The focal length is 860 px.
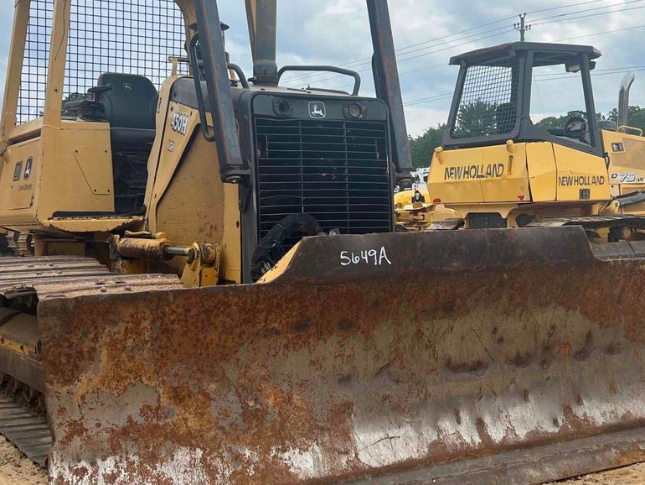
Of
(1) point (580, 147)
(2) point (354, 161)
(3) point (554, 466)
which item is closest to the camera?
(3) point (554, 466)

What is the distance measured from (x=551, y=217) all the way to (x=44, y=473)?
7.31 metres

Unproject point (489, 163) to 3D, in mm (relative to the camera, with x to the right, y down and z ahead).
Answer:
(1944, -921, 9990)

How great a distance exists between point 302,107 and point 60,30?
183cm

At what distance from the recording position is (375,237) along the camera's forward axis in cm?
353

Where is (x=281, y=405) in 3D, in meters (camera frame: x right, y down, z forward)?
(-0.16, 0.64, 3.40)

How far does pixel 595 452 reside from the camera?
3766mm

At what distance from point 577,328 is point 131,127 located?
2.89 meters

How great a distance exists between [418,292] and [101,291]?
1.31 metres

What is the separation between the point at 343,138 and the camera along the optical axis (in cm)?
427

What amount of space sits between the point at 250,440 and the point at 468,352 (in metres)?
1.10

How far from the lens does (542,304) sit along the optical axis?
396 cm

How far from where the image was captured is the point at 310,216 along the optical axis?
164 inches

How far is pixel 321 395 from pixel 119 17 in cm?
318

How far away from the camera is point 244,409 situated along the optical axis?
3.32m

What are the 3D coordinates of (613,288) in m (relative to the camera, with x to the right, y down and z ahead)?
(1.41, 0.22, 4.15)

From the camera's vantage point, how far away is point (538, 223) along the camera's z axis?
9.60 meters

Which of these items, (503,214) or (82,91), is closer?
(82,91)

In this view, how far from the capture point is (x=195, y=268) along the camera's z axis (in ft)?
14.1

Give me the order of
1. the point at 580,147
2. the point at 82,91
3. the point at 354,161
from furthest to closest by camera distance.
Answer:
1. the point at 580,147
2. the point at 82,91
3. the point at 354,161

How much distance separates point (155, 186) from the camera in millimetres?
4804

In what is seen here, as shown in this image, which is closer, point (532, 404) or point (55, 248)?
point (532, 404)
